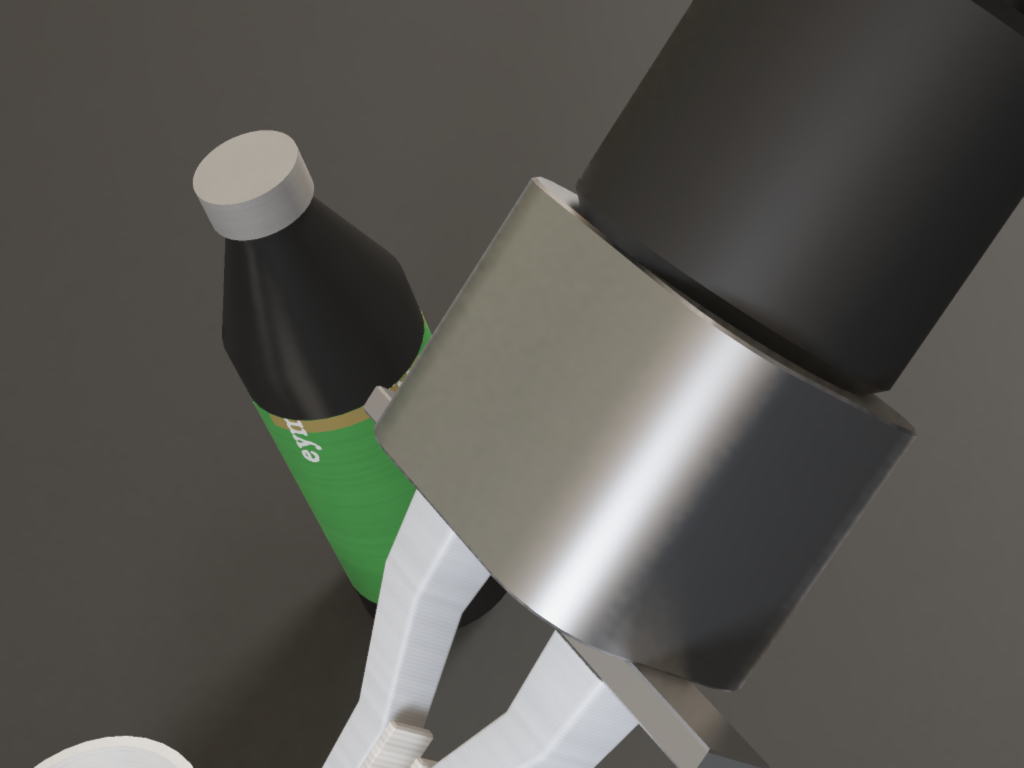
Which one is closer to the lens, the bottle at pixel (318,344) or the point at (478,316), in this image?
the point at (478,316)
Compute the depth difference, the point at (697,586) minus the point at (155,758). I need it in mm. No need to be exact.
-203 mm
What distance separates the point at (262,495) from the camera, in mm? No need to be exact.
687 mm
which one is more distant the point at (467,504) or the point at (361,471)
the point at (361,471)
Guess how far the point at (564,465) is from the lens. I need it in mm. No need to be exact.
302 mm
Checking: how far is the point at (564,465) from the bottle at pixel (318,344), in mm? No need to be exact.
240 mm
